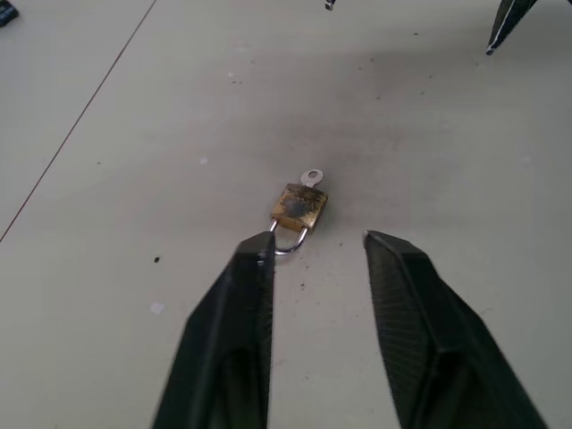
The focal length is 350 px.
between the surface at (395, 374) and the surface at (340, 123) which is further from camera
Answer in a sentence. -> The surface at (340, 123) is deeper.
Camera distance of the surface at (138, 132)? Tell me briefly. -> 23 cm from the camera.
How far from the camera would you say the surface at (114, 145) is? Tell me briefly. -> 23 cm.
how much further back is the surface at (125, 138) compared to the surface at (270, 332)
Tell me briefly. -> 16 cm farther.
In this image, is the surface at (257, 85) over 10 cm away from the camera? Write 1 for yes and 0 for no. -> 1
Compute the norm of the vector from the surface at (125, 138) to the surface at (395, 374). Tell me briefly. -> Around 22 cm, point to point.
